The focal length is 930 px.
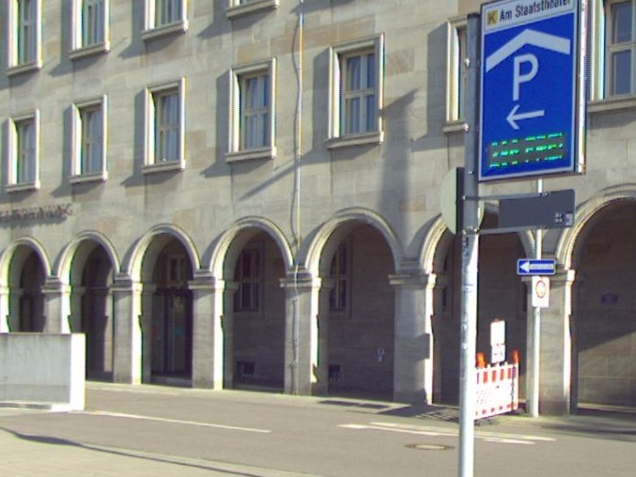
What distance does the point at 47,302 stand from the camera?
3135cm

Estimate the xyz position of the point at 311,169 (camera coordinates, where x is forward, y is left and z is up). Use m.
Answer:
(24.36, 0.14, 1.68)

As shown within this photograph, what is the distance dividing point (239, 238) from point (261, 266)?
368 centimetres

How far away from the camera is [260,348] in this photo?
29834mm

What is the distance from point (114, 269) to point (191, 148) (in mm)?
4640

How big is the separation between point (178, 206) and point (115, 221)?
9.45 feet

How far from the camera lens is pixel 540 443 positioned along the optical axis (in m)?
14.1

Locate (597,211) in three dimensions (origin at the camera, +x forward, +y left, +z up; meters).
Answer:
(19.46, -5.92, 0.56)

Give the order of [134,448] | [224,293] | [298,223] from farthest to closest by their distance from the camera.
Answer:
[224,293] > [298,223] > [134,448]

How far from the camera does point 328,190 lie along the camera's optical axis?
2397cm

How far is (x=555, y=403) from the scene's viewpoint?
63.4ft

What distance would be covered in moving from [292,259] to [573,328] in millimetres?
8003

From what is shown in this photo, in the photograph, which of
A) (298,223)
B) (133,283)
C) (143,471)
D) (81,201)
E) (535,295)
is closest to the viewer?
(143,471)

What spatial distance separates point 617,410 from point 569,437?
4.74 m

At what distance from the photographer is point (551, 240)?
19.7 metres

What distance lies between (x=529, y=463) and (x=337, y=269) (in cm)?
1686

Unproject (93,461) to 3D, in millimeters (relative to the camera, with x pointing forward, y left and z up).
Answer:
(10603, 2532, -2439)

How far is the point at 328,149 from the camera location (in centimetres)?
2408

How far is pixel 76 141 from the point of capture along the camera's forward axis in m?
30.9

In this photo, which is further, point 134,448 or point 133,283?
point 133,283

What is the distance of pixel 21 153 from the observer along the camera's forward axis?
109ft

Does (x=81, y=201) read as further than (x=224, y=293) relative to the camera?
Yes

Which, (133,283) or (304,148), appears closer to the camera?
(304,148)
